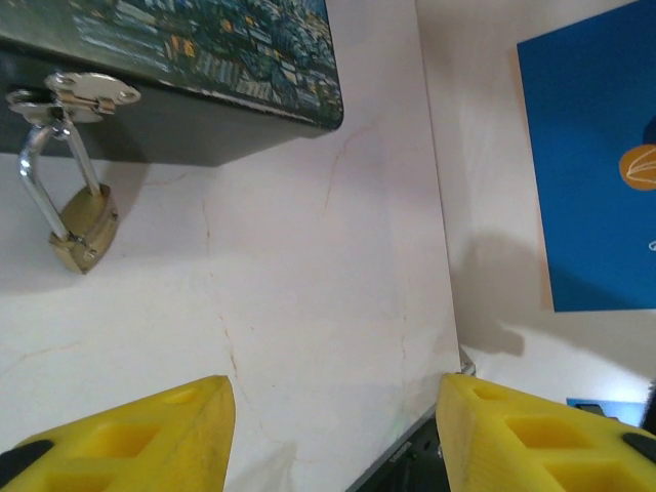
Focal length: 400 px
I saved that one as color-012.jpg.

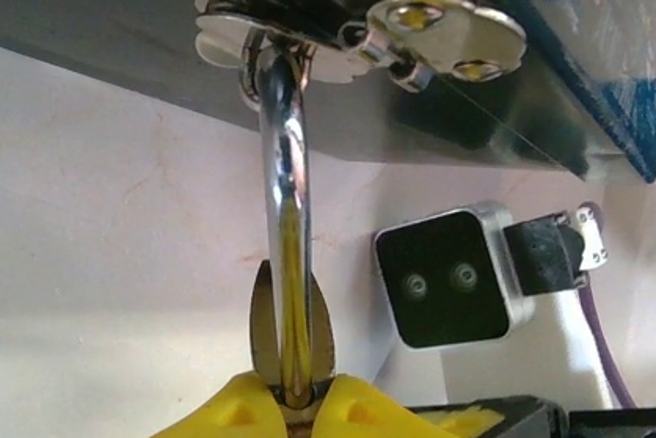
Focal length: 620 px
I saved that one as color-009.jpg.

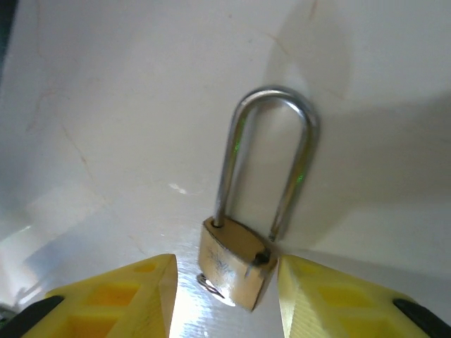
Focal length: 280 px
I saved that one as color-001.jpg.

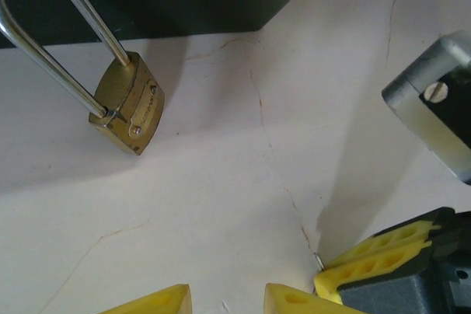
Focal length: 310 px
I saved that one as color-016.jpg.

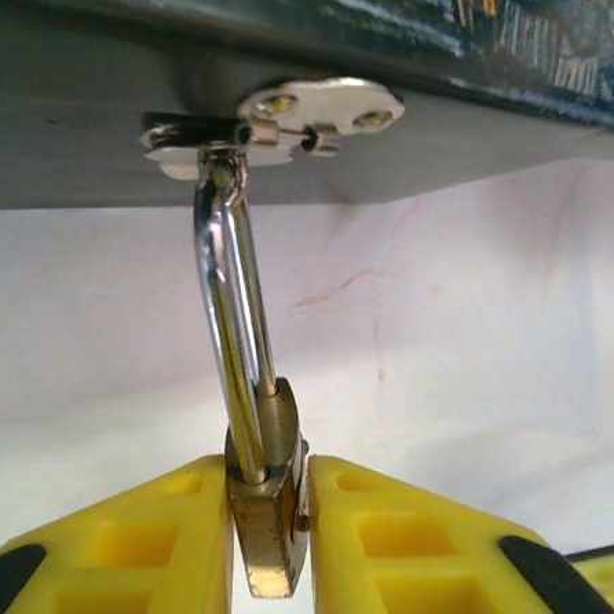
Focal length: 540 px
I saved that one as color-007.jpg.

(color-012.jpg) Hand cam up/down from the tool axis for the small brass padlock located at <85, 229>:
up
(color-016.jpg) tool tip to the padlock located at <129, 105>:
7.1 centimeters
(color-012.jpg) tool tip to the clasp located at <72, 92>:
10.1 centimeters
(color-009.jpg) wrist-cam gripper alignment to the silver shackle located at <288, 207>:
left 0.2 centimeters and up 3.6 centimeters
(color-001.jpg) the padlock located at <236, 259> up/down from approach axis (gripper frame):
up 0.6 centimeters
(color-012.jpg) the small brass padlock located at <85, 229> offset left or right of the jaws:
left 9.2 centimeters
